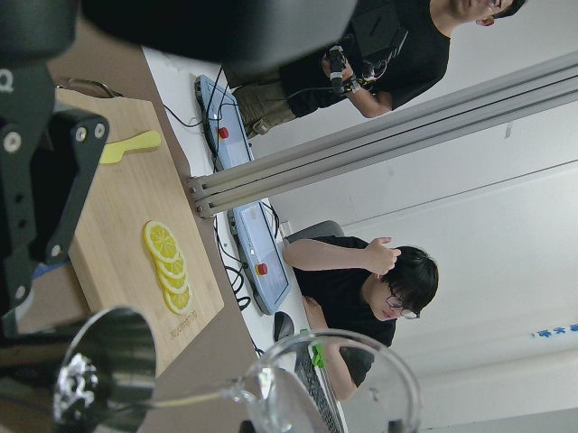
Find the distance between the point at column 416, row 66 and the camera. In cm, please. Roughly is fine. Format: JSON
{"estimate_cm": 154}
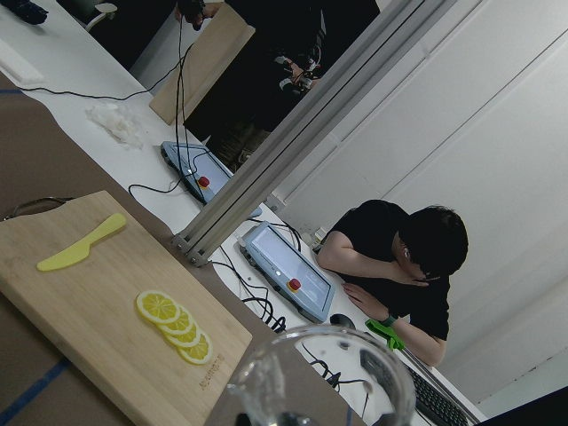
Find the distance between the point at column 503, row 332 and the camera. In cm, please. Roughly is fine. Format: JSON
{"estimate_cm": 226}
